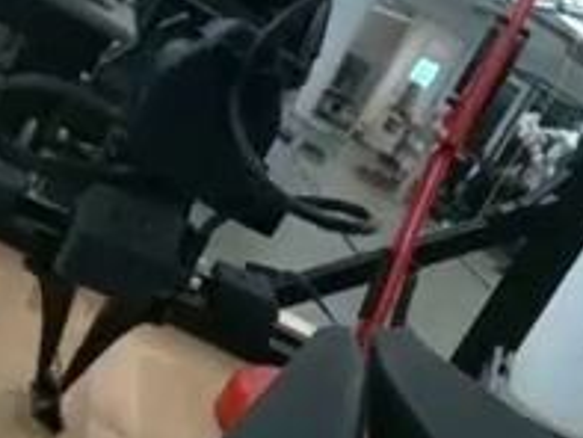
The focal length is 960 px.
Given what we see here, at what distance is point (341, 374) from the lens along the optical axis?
91 mm

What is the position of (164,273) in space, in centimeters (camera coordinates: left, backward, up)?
(5.7, -42.7, -2.4)

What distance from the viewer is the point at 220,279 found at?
67.1 cm

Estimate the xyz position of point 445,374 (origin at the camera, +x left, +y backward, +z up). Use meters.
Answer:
(-0.015, -0.092, -0.015)

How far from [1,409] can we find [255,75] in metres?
0.207

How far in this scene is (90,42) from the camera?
3.524 ft

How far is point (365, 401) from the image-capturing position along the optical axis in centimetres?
8.9

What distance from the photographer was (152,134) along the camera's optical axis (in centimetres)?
41.3

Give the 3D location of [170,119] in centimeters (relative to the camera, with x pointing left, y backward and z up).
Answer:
(5.2, -41.1, 4.3)

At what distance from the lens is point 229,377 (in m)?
0.641

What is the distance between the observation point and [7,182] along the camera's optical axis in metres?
0.473

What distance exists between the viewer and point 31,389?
492mm

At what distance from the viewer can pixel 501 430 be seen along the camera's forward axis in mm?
79
